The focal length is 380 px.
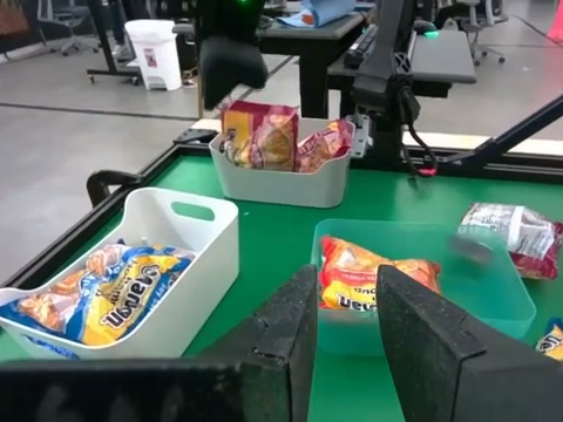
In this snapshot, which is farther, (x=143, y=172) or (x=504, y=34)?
(x=504, y=34)

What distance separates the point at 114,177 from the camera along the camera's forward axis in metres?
0.591

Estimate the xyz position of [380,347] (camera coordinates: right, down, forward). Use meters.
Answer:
(0.087, 0.120, 0.326)

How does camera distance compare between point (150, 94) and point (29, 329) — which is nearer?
point (29, 329)

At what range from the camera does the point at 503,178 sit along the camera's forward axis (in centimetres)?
56.8

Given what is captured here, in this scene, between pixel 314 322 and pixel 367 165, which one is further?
pixel 367 165

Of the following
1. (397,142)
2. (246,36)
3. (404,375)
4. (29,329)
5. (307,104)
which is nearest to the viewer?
(404,375)

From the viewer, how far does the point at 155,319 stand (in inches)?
11.80

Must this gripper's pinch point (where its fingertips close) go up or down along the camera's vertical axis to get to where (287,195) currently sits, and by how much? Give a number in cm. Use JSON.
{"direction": "up", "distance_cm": 4.2}

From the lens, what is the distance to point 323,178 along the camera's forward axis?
0.506 meters

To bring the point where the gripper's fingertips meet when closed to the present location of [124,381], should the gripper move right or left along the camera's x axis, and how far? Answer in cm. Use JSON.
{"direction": "left", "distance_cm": 3.4}

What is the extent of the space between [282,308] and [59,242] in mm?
498

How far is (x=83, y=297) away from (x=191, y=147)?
1.424 feet

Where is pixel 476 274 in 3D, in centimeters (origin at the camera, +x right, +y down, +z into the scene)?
(21.4, 7.0, 39.8)

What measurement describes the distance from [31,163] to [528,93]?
405.1 cm

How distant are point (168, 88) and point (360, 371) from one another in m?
4.193

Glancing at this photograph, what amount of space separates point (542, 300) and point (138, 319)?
15.36 inches

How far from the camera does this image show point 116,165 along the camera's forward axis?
8.859 ft

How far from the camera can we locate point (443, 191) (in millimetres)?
554

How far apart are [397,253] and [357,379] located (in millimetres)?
146

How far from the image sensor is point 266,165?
0.550m

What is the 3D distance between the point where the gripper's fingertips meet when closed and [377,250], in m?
0.313

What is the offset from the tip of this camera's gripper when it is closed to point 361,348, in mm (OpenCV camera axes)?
(52, 102, 223)

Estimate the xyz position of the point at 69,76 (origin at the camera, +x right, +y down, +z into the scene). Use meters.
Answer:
(-2.420, -1.543, 4.558)

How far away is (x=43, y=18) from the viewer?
4909 millimetres

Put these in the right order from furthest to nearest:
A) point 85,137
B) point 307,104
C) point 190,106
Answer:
point 190,106
point 85,137
point 307,104

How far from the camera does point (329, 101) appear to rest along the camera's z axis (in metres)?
1.023
